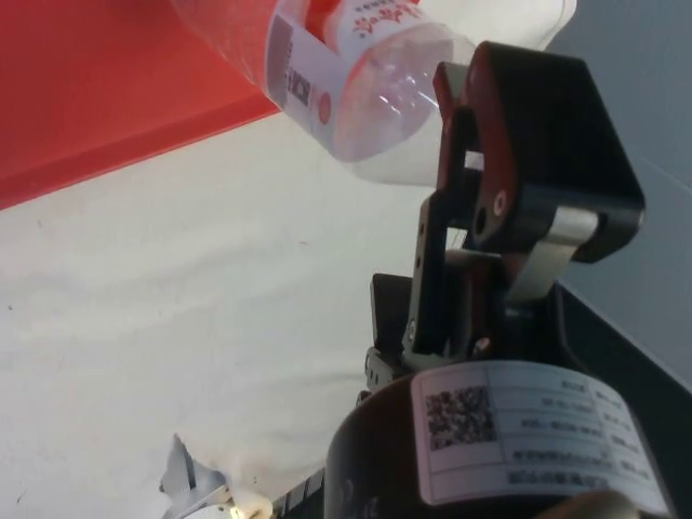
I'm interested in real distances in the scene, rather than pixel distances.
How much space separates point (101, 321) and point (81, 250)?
8.0 cm

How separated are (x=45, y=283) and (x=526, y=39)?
467mm

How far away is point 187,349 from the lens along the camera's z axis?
599 mm

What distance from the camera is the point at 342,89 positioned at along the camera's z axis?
248 millimetres

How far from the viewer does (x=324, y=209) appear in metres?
0.596

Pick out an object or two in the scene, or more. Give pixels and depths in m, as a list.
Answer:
- bottle (368, 81): 0.245 m

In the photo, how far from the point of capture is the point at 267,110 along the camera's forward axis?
17.33 inches

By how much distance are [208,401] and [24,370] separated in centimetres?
24.0

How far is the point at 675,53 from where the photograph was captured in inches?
42.72

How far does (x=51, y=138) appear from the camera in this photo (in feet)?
1.196

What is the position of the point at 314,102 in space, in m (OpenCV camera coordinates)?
(-0.013, -0.067, 0.260)

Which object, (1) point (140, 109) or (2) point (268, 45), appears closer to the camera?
(2) point (268, 45)

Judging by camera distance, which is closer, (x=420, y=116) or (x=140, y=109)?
(x=420, y=116)

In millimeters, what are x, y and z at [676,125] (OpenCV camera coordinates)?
(569, -252, 1150)

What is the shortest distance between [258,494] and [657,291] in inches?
35.93

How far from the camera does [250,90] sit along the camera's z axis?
1.432 ft

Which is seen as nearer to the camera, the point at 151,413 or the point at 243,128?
the point at 243,128

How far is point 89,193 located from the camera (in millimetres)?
410
